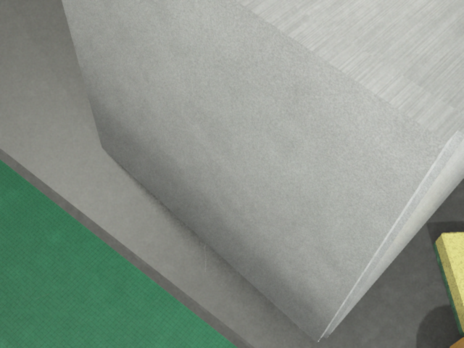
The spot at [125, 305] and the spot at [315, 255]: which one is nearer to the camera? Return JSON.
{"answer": "spot at [315, 255]"}
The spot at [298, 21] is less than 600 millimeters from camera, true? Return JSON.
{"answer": true}
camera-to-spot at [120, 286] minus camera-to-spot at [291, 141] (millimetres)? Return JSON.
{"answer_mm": 956}
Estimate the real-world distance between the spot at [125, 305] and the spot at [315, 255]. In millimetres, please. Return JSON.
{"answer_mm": 951}
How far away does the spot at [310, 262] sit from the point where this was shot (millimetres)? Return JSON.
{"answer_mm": 361}
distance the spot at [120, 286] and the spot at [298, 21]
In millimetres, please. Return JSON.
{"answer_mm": 1093}
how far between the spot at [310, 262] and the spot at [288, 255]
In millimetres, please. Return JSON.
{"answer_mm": 23}
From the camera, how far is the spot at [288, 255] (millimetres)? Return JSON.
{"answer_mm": 380}
